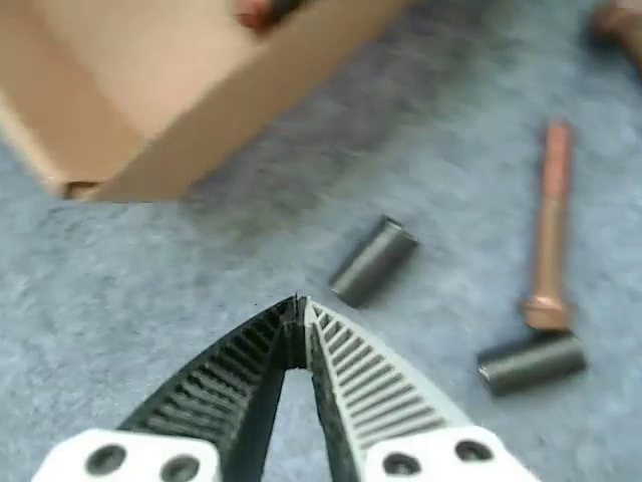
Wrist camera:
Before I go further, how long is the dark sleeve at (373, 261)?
approximately 3.4 centimeters
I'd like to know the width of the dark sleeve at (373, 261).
approximately 1.6 centimeters
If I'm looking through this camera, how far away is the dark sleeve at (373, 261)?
approximately 16.4 centimeters
